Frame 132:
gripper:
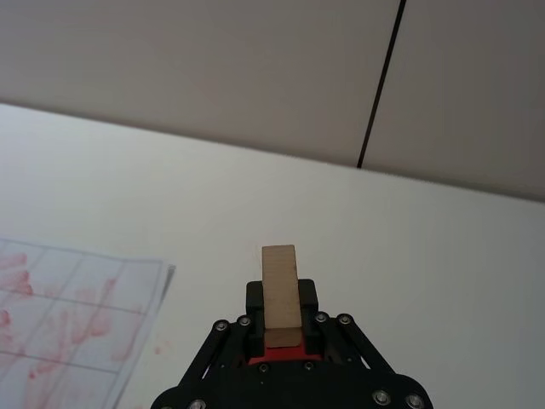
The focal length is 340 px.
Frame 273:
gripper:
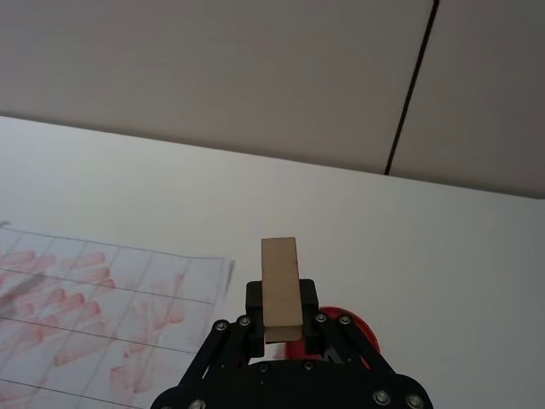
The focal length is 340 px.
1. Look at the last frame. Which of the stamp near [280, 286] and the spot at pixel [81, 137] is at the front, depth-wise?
Between the spot at pixel [81, 137] and the stamp near [280, 286], the nearer to the camera turns out to be the stamp near [280, 286].
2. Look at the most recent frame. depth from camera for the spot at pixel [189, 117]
The depth of the spot at pixel [189, 117] is 40.8 cm.
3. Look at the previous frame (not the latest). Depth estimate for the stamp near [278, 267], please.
The camera is separated from the stamp near [278, 267] by 16.6 cm.
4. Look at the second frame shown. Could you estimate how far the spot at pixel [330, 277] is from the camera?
The distance from the camera to the spot at pixel [330, 277] comes out to 29.9 cm.
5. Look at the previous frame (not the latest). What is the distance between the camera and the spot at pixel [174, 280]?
The z-distance from the camera to the spot at pixel [174, 280] is 26.3 cm.
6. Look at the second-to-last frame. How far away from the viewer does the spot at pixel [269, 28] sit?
The distance from the camera to the spot at pixel [269, 28] comes out to 31.3 cm.
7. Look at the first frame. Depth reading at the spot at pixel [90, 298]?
The spot at pixel [90, 298] sits 24.6 cm from the camera.
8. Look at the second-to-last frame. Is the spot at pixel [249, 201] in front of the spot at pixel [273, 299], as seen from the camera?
No
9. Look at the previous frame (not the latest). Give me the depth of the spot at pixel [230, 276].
The camera sees the spot at pixel [230, 276] at a depth of 27.0 cm.
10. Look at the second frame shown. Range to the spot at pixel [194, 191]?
The estimated depth of the spot at pixel [194, 191] from the camera is 35.5 cm.
